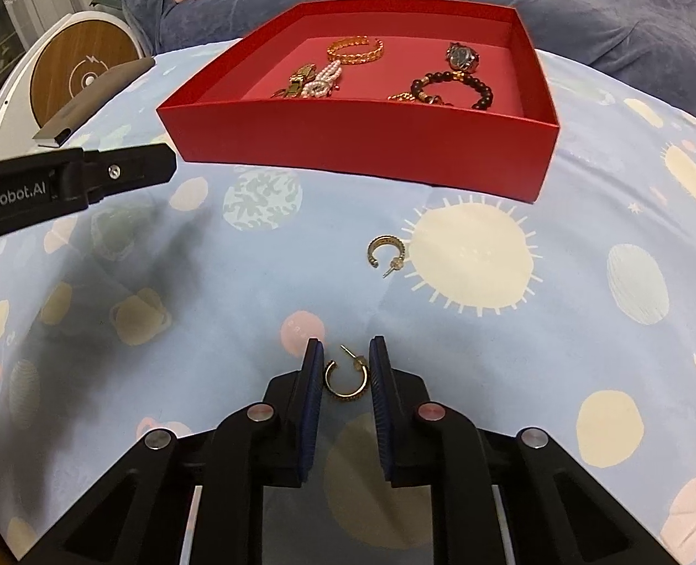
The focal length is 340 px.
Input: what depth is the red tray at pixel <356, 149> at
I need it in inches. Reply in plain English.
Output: Relative to the camera, the red tray at pixel <356, 149> sits at a depth of 6.6 in.
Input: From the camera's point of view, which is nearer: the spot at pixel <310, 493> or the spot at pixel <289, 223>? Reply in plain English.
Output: Weighing the spot at pixel <310, 493> against the spot at pixel <289, 223> for camera distance, the nearer is the spot at pixel <310, 493>.
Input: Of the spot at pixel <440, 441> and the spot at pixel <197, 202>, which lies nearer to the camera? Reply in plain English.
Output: Weighing the spot at pixel <440, 441> against the spot at pixel <197, 202> for camera distance, the nearer is the spot at pixel <440, 441>.
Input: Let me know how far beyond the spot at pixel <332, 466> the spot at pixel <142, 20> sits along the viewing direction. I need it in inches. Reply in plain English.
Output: Along the optical axis, the spot at pixel <142, 20> lies beyond the spot at pixel <332, 466> by 25.7 in.
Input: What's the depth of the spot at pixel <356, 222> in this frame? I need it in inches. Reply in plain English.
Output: The spot at pixel <356, 222> appears at a camera distance of 6.6 in.
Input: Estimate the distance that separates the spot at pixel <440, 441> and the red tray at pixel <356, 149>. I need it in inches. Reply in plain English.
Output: As the crow flies, the spot at pixel <440, 441> to the red tray at pixel <356, 149> is 5.7 in.
